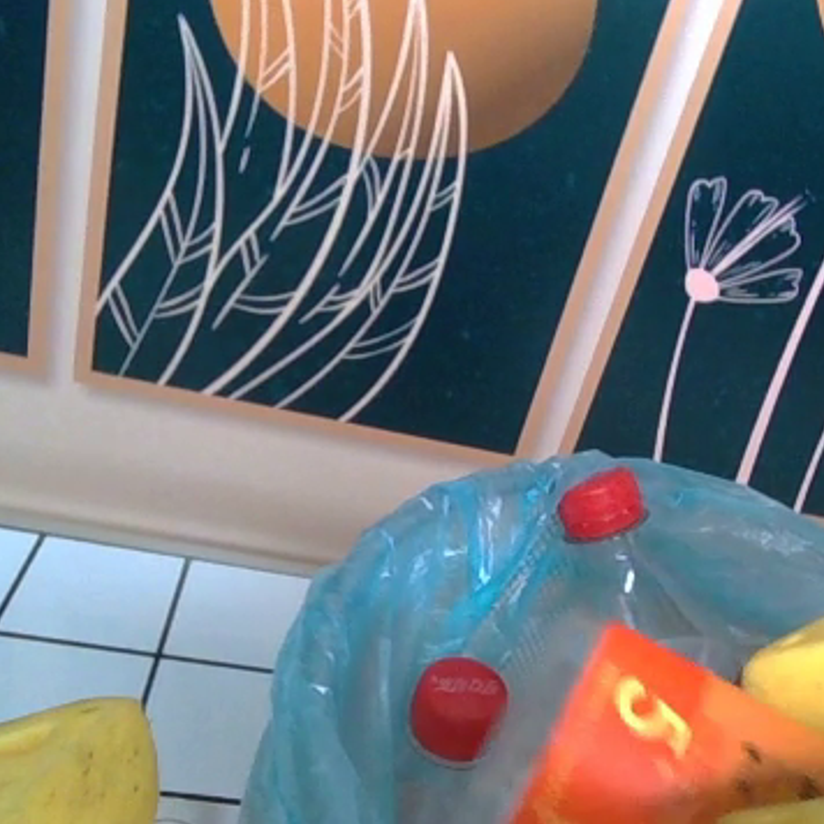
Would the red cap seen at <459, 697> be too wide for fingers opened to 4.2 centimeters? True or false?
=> False.
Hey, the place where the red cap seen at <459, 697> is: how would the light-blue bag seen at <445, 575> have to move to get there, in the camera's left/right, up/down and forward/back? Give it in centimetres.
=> 0.6 to the right, 3.2 down, 3.1 back
